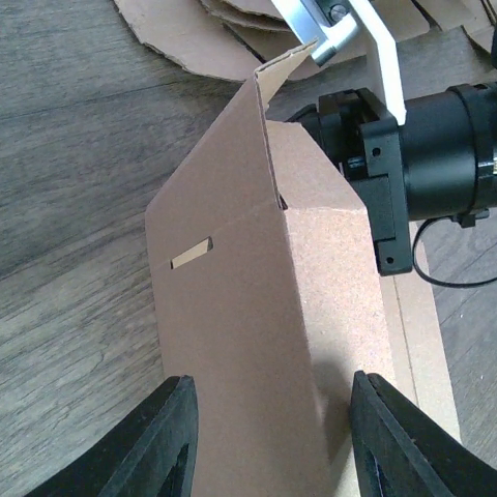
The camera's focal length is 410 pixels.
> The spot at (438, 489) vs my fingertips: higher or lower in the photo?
Lower.
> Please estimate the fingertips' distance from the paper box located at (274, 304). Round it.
Roughly 0.02 metres.
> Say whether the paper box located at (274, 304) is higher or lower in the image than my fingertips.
Higher.
